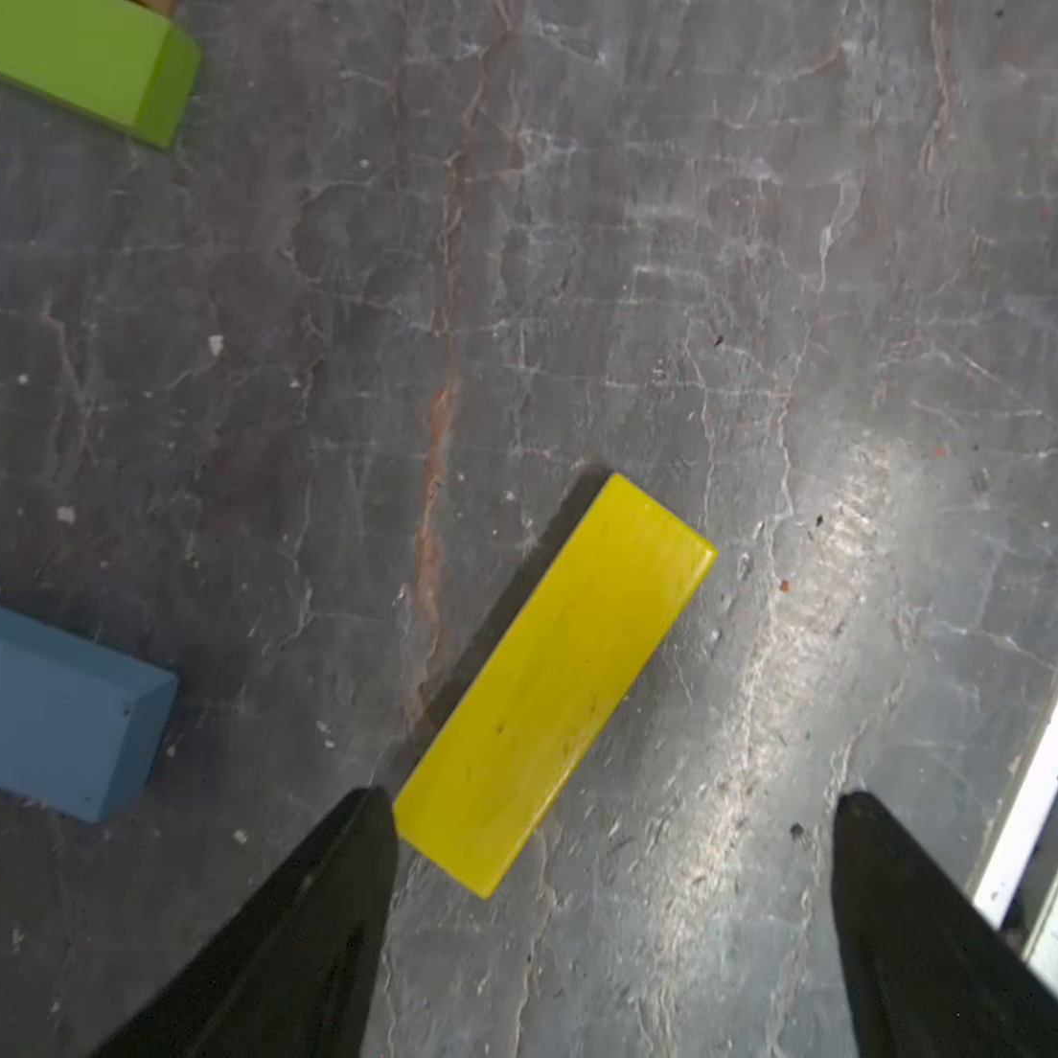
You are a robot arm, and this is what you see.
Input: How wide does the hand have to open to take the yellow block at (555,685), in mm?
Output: roughly 28 mm
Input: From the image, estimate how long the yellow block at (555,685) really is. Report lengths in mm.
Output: roughly 88 mm
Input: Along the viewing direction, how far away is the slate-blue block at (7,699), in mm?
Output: roughly 139 mm
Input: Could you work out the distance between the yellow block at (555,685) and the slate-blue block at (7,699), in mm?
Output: roughly 119 mm
